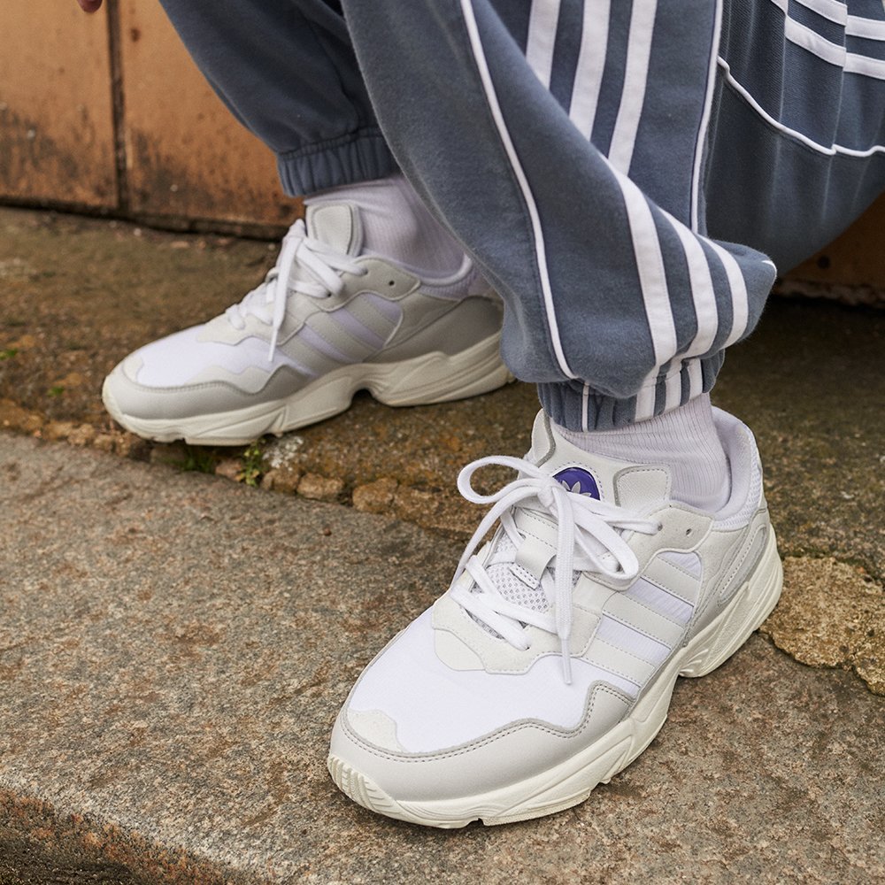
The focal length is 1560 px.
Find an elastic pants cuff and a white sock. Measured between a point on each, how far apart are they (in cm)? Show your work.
Elastic pants cuff: at (628, 409), depth ≈ 87.5 cm
White sock: at (672, 450), depth ≈ 91.1 cm
Difference in the image plane ≈ 3.8 cm
Depth difference = 91.1 − 87.5 = 3.6 cm
Straight-line distance = √(difference in the image plane² + depth difference²) = √(3.8² + 3.6²) = 5.2 cm
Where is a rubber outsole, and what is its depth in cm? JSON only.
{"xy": [607, 747], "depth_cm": 88.5}
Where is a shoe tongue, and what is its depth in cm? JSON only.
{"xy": [598, 472], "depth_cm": 90.6}
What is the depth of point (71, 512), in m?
1.165
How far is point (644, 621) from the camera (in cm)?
90.8
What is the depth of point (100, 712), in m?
0.949
